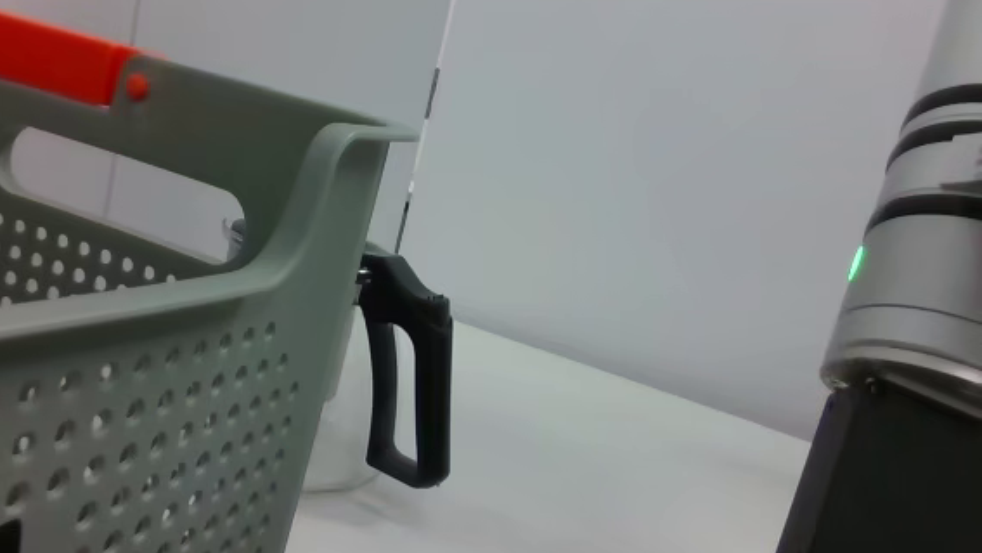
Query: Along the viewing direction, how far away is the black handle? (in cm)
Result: approximately 48.1 centimetres
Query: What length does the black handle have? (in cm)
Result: approximately 10.6 centimetres
